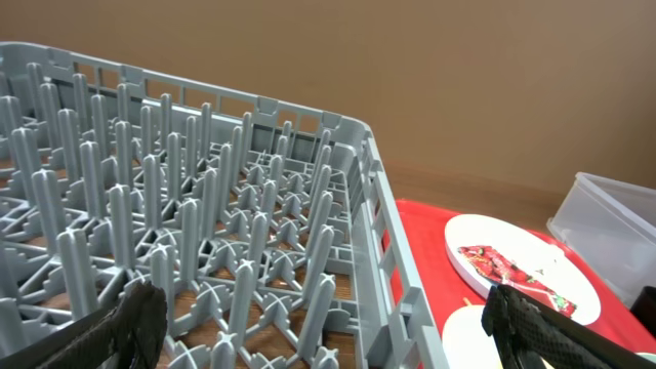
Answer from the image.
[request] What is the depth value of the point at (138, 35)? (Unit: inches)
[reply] 20.4
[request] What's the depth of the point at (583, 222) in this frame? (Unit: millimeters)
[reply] 492
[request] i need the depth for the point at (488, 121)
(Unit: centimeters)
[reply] 62.6
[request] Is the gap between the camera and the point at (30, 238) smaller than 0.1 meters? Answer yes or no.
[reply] no
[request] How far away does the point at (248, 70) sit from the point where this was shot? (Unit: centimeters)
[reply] 55.5
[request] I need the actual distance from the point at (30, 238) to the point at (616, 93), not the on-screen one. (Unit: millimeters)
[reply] 881
